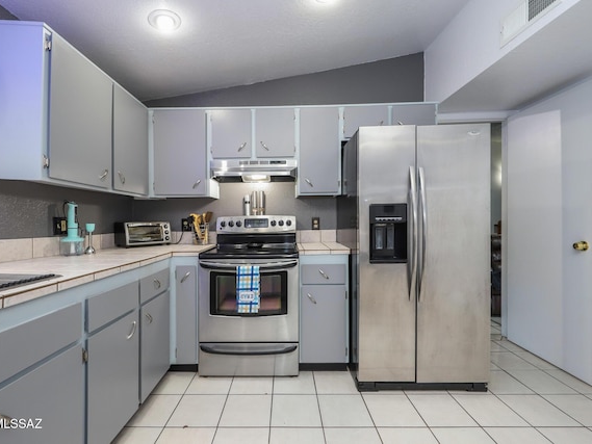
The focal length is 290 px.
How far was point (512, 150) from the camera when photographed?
2.77m

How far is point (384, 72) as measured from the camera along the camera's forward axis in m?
2.89

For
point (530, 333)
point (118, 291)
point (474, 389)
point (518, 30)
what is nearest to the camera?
point (118, 291)

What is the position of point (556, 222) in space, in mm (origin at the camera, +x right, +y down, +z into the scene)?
(2006, 0, 2330)

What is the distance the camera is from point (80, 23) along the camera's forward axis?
1726mm

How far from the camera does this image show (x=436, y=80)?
2.66 metres

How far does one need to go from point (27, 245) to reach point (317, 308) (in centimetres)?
190

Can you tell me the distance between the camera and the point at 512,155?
109 inches

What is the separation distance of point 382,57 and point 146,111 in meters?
2.26

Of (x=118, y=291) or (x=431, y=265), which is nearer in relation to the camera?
(x=118, y=291)

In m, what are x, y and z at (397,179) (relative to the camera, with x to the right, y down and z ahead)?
(0.69, -0.29, 2.01)

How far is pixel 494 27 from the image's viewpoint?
1.93 metres

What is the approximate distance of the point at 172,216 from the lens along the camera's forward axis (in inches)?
113

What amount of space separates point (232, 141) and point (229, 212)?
0.72 m

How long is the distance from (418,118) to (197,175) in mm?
2030

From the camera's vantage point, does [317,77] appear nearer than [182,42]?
No

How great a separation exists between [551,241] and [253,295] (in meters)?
2.37

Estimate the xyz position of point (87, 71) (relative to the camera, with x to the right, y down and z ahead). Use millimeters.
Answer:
(-1233, -892, 1659)

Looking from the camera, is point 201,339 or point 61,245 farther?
point 201,339

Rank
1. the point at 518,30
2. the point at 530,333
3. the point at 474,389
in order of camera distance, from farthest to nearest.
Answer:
the point at 530,333
the point at 474,389
the point at 518,30

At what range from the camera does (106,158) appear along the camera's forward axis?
6.21 ft

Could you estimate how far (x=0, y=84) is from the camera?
4.37 feet

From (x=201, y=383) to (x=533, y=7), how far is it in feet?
10.2
